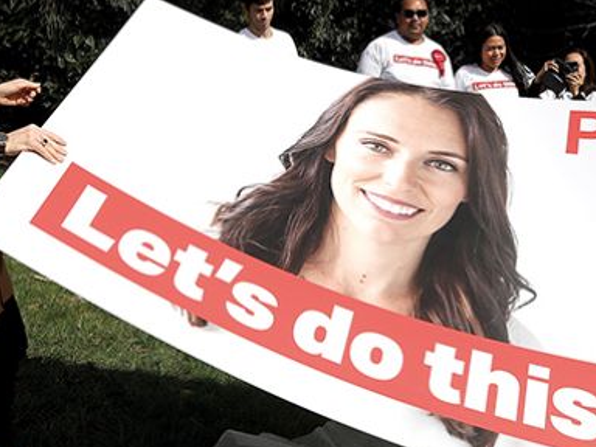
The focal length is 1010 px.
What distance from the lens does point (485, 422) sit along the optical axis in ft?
7.57

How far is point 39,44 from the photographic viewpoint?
1170 cm

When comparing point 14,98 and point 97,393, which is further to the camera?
point 97,393

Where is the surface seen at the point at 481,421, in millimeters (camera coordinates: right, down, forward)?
(430, 465, 2313)

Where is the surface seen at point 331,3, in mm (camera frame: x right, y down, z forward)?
(405, -2579, 11989)

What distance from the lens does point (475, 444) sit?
89.4 inches

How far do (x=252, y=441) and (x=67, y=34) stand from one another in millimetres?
8879

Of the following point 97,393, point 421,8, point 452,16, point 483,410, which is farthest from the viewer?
point 452,16

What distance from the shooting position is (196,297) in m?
2.51

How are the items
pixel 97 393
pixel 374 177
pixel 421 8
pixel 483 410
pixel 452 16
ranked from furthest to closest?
pixel 452 16
pixel 421 8
pixel 97 393
pixel 374 177
pixel 483 410

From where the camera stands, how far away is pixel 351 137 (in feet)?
10.0

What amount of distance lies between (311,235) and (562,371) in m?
0.80

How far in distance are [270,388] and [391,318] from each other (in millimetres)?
393

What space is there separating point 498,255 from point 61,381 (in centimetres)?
241

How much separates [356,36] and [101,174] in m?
10.3

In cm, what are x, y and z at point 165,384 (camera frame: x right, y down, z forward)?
(-58, 71, 449)

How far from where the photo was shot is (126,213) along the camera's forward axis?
8.69 ft

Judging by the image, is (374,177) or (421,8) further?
(421,8)

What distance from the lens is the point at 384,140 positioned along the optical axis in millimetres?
3053

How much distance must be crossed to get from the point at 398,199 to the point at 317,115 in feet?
1.23

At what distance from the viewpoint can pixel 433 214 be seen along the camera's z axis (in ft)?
9.52

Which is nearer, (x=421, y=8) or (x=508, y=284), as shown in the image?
(x=508, y=284)

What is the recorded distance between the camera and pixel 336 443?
11.7 ft
